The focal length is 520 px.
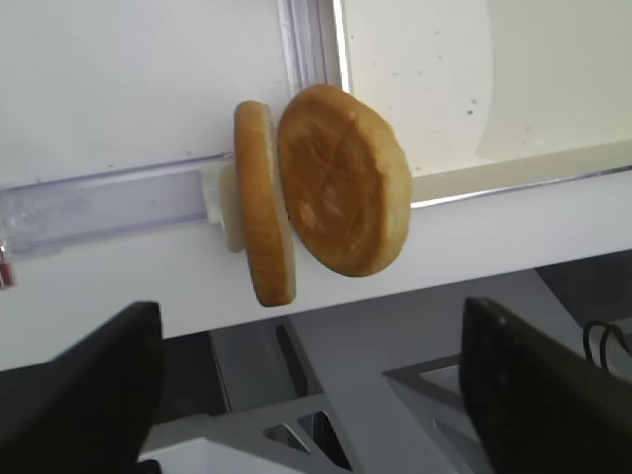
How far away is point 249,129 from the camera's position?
0.19 metres

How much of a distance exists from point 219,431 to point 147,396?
21.5 centimetres

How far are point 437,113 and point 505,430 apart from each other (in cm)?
21.2

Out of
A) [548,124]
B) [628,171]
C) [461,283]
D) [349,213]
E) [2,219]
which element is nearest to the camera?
[349,213]

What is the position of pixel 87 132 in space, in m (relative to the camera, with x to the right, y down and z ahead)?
(-0.112, -0.051, 0.253)

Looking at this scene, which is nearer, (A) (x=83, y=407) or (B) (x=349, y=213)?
(A) (x=83, y=407)

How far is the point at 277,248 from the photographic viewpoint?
0.19 m

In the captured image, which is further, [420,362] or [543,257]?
[420,362]

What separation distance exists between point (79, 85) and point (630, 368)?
0.52 metres

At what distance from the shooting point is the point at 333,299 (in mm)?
307

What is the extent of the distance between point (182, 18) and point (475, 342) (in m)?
0.21

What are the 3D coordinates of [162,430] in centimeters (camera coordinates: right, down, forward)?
(-8.7, 10.9, 30.0)

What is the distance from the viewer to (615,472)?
6.5 cm

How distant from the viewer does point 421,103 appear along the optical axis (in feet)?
0.92

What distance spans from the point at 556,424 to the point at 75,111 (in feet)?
0.80

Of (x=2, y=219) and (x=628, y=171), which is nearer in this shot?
(x=2, y=219)

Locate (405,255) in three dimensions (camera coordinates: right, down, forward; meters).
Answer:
(0.053, 0.011, 0.307)

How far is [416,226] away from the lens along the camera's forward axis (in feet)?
0.99

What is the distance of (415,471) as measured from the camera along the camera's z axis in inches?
18.20

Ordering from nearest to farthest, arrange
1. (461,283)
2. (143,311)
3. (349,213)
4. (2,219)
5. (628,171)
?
(143,311) → (349,213) → (2,219) → (628,171) → (461,283)

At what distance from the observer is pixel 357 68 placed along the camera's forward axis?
0.27m

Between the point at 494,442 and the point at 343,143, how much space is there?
0.14 m

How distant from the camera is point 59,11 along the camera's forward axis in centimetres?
23.5
